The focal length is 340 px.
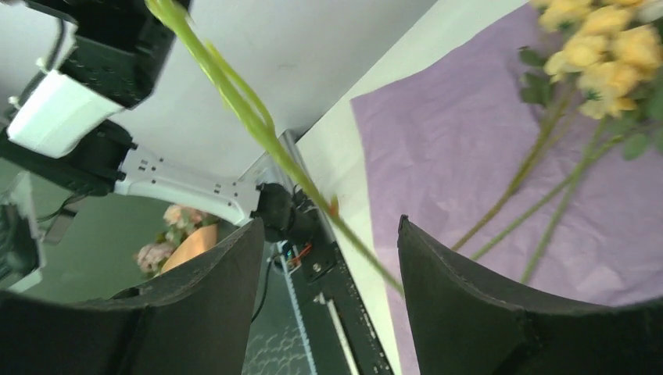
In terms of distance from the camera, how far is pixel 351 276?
1.815ft

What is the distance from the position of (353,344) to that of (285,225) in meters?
0.22

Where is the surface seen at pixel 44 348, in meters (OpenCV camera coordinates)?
(-0.034, 0.019, 0.040)

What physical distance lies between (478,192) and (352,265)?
22.9 cm

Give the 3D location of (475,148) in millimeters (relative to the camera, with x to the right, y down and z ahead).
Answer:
(207, -57, 491)

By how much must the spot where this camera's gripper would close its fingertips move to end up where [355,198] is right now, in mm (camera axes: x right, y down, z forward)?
(40, 2, 466)

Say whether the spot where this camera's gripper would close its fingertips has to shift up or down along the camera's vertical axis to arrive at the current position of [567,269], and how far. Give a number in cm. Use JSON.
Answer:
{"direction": "down", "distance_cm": 7.3}

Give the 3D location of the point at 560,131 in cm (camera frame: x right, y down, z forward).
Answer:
(28.7, -7.1, 42.3)

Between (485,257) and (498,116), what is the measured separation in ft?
0.68

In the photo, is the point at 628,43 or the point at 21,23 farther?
the point at 21,23

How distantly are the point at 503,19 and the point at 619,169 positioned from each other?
31.8 cm

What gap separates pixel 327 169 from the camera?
69.8cm

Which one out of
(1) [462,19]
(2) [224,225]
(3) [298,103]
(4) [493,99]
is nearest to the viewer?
(4) [493,99]

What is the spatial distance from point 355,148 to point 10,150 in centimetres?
49.8

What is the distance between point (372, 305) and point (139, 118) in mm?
614

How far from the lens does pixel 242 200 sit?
20.83 inches

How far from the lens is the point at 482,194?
1.517 feet

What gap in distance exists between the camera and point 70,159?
1.303ft

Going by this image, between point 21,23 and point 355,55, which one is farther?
point 355,55

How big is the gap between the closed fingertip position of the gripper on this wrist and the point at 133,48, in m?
0.20

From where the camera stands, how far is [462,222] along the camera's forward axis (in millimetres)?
466

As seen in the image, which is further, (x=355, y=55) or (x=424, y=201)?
(x=355, y=55)

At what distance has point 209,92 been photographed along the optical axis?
727 mm

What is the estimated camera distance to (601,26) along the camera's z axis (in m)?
0.39

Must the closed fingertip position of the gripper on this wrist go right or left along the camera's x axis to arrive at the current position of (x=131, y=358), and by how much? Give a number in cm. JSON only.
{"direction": "left", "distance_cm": 3.2}

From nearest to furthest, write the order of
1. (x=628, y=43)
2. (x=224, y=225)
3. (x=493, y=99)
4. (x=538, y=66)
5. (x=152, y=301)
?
(x=152, y=301) → (x=628, y=43) → (x=538, y=66) → (x=493, y=99) → (x=224, y=225)

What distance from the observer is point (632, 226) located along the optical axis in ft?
1.12
